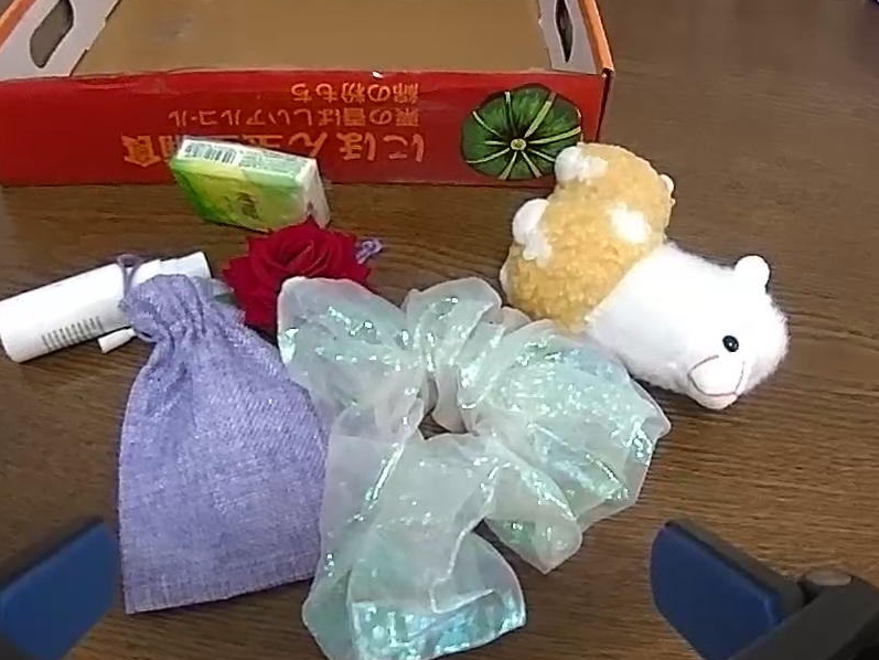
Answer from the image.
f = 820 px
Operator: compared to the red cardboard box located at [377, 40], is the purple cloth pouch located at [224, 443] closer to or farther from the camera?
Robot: Closer
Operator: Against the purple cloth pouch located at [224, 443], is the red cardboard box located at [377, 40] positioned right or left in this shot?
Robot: Right
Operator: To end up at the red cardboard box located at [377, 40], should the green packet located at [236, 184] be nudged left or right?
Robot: Right
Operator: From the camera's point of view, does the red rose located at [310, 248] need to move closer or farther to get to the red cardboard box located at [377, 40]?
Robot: Farther
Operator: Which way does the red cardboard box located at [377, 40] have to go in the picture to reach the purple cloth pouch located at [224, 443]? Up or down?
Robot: Down
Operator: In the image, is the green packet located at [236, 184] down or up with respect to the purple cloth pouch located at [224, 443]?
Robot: Up
